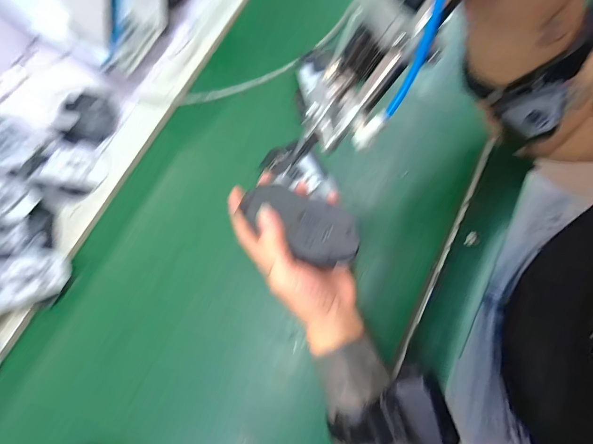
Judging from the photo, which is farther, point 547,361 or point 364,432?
point 547,361

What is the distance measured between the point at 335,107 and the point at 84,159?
0.376 metres

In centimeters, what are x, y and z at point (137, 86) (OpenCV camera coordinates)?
(-23.2, -19.7, 45.5)

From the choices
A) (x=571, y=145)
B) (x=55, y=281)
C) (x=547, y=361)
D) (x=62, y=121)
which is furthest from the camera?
(x=62, y=121)

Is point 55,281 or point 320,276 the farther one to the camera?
point 55,281

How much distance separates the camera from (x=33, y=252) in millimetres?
364

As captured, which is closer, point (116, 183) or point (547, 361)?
point (547, 361)

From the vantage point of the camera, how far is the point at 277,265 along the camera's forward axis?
24.8cm

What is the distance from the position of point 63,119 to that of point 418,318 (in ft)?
1.693

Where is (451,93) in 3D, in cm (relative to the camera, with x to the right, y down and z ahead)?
(15.7, -13.0, 31.7)

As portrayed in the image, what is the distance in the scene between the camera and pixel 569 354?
0.322 meters

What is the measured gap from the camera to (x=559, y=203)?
489mm

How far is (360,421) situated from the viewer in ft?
0.819

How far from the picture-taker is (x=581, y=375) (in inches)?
12.29

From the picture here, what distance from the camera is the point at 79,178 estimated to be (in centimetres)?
41.3

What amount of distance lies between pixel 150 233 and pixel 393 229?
1.057ft

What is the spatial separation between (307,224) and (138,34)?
36.7 cm

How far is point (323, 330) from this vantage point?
26.8 centimetres

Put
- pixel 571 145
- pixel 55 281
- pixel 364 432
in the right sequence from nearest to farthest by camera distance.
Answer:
1. pixel 364 432
2. pixel 571 145
3. pixel 55 281

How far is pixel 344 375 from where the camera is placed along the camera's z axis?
257 mm

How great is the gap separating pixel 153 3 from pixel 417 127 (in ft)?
1.232

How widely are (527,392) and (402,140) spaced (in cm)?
30.5

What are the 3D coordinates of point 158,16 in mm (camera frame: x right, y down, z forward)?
(-190, -283, 430)
